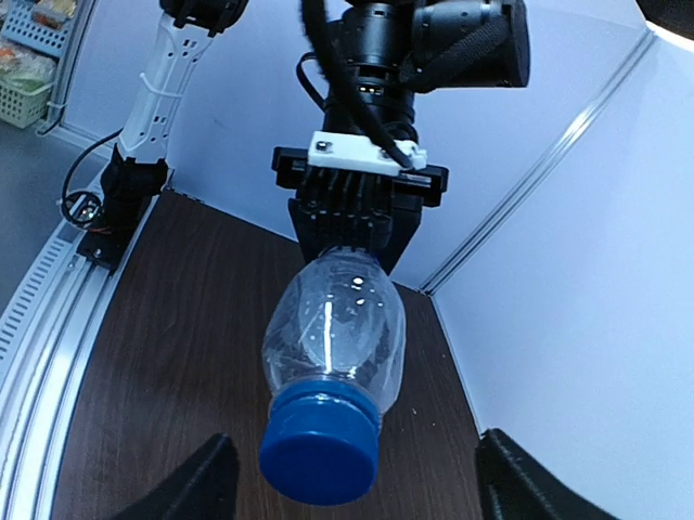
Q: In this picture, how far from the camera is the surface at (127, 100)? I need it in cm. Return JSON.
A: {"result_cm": 57.9}
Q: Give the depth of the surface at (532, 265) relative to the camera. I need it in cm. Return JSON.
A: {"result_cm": 75.3}
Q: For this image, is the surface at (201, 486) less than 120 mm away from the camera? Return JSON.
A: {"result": true}
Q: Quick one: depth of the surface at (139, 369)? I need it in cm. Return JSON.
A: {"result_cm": 39.0}
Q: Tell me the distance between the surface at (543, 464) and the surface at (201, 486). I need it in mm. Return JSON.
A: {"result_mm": 699}
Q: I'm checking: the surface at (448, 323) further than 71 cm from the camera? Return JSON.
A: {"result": true}
